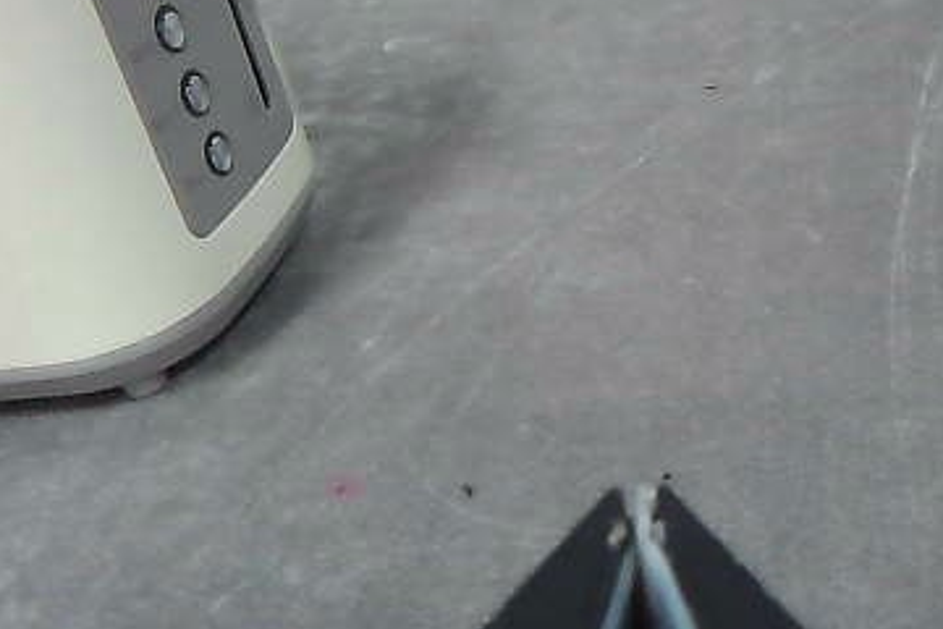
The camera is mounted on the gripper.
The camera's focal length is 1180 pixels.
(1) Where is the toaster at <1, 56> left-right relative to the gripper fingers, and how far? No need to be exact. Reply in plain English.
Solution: Close to 167 millimetres to the left.
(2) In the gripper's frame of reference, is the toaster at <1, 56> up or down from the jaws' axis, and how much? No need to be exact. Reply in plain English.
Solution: Jog 17 millimetres up.
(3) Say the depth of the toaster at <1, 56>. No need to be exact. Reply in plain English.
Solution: 309 millimetres or so.
